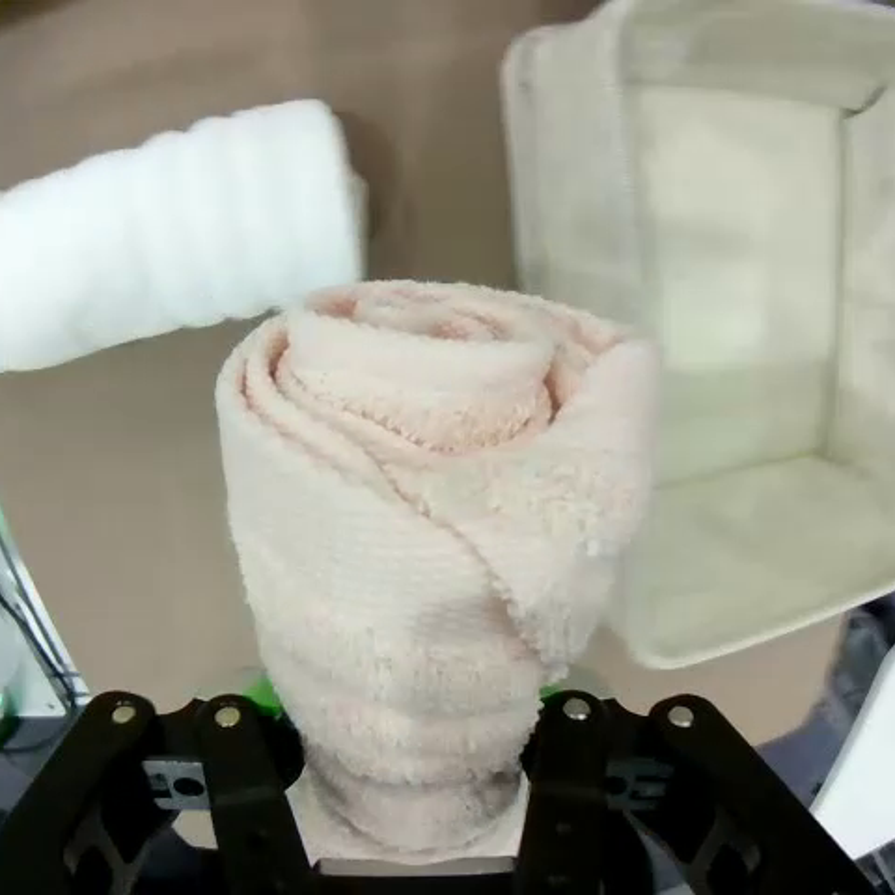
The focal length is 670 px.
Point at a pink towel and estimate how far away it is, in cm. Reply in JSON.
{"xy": [424, 524], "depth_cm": 8.0}
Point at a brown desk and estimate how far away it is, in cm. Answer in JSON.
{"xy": [122, 485], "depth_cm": 35.4}
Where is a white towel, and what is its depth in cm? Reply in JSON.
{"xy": [133, 232], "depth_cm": 22.9}
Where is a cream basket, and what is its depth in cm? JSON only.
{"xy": [562, 224], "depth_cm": 26.0}
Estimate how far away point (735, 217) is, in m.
0.326
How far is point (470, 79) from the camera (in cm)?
28.5
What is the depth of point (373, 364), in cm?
8.7
